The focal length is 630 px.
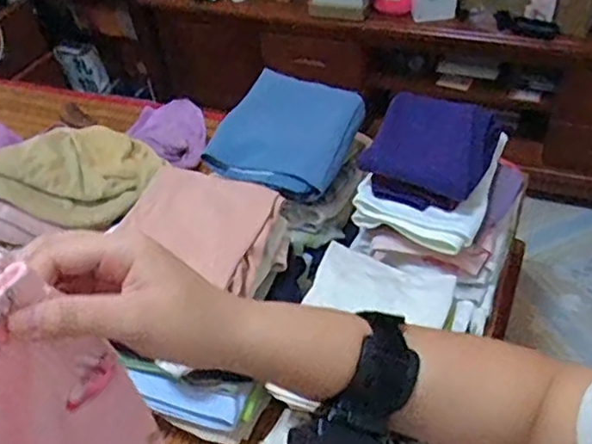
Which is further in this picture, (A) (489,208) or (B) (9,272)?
(A) (489,208)

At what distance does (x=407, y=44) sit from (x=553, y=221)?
682 mm

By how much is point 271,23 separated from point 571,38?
0.831 meters

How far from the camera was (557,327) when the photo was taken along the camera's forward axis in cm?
169.8

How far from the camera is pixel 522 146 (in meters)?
1.906

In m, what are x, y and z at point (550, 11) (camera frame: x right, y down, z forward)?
(0.640, -0.530, 1.590)

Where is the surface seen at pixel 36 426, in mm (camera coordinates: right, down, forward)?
(-128, 101, 313)

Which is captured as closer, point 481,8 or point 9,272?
point 9,272

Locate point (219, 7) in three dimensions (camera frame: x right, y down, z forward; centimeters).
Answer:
(-23.2, -65.5, 193.1)

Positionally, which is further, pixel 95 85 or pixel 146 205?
pixel 95 85

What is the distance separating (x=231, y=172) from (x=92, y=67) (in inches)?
66.52

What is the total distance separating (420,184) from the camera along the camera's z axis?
3.327 feet

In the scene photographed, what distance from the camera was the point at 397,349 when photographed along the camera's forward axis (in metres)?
0.360

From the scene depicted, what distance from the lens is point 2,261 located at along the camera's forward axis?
0.290m

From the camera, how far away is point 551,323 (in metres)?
1.704

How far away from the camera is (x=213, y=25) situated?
6.581 ft

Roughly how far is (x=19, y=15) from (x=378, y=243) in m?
1.917

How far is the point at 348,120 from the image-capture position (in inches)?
44.68

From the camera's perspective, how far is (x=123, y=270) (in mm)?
312

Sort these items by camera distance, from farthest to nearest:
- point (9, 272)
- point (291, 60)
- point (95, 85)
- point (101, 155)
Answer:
1. point (95, 85)
2. point (291, 60)
3. point (101, 155)
4. point (9, 272)

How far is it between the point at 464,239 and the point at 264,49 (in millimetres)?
1222

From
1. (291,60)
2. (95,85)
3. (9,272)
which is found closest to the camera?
(9,272)

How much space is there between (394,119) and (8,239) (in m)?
0.699
